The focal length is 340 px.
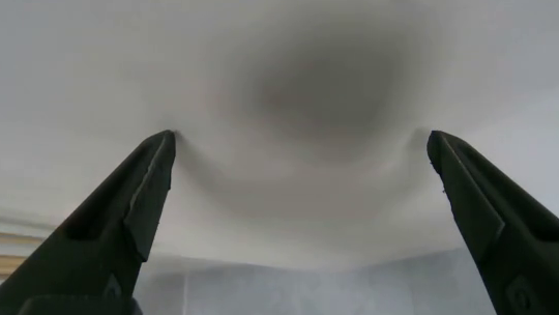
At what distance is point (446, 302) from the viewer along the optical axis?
0.629m

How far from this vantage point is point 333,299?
0.737 metres

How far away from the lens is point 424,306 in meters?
0.646

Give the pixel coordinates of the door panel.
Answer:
[301,46]

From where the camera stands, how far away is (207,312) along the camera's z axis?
87.4 cm

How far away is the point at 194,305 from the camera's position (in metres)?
0.890

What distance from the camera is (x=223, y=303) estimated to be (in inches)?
33.26
